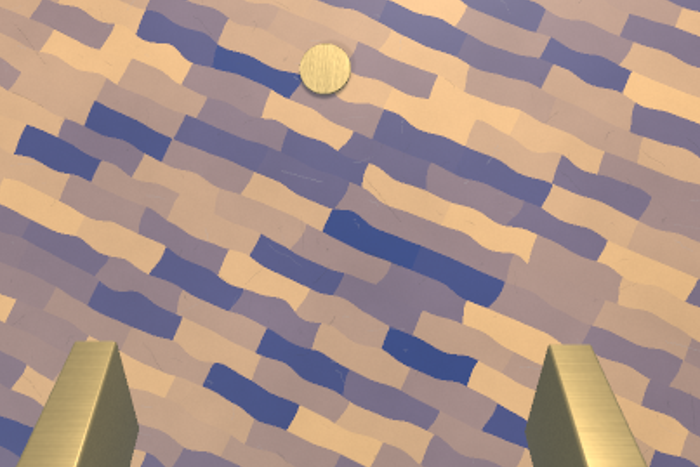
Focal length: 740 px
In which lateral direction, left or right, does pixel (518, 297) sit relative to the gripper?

Right.

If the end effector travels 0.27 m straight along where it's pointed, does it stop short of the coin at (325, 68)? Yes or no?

No.

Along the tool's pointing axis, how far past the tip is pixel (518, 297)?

Around 0.118 m.

